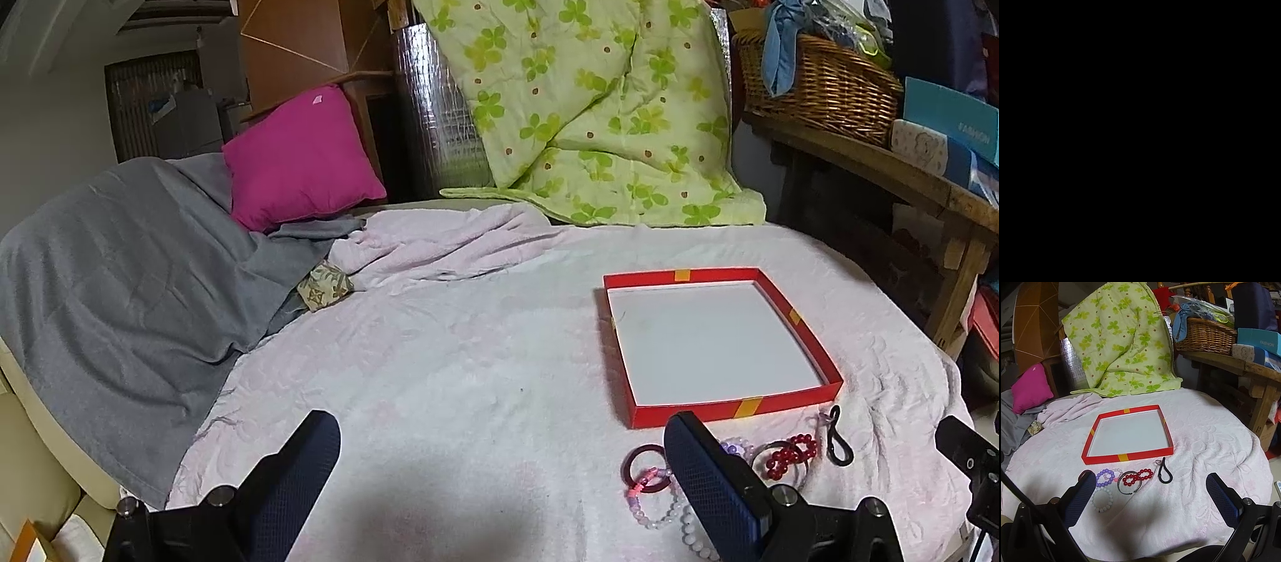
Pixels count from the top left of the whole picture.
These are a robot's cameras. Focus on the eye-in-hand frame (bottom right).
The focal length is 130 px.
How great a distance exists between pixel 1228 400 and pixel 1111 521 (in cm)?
96.7

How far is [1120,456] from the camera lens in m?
0.34

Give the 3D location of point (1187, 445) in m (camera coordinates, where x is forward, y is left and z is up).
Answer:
(0.375, -0.139, -0.068)

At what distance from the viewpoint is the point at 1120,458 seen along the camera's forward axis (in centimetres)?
34.6

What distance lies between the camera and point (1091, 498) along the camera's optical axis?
0.868 ft

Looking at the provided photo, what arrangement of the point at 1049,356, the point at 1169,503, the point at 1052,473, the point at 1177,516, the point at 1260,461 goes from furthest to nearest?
1. the point at 1049,356
2. the point at 1052,473
3. the point at 1260,461
4. the point at 1169,503
5. the point at 1177,516

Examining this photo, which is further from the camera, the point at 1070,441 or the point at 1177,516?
the point at 1070,441

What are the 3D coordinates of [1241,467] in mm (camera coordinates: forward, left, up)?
(262, -266, -117)

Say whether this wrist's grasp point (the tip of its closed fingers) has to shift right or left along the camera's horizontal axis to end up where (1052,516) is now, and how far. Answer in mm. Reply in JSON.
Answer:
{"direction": "left", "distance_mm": 60}

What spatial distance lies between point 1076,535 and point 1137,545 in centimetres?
13.7

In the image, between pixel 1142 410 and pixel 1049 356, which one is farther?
pixel 1049 356

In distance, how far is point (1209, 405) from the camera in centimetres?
57.4

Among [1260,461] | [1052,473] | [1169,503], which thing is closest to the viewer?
[1169,503]

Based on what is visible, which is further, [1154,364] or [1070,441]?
[1154,364]

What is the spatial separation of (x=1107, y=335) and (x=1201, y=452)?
1031mm

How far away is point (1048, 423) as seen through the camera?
0.71 metres

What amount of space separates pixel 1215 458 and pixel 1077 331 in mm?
1279

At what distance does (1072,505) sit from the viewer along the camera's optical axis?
0.200 ft

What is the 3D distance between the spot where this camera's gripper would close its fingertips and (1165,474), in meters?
0.20

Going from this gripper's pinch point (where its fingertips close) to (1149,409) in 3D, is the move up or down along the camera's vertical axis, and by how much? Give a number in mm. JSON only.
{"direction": "up", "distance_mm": 101}

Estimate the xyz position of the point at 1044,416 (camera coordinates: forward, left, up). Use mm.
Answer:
(717, 647, 54)

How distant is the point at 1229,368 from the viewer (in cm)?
42.8

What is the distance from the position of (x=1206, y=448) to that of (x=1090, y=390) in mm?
808

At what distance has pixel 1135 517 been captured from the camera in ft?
0.73

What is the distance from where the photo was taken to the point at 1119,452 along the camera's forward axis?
38.5 cm

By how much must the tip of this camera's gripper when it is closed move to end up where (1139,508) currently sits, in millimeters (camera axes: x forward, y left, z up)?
(112, 17, -133)

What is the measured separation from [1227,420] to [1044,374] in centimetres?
124.6
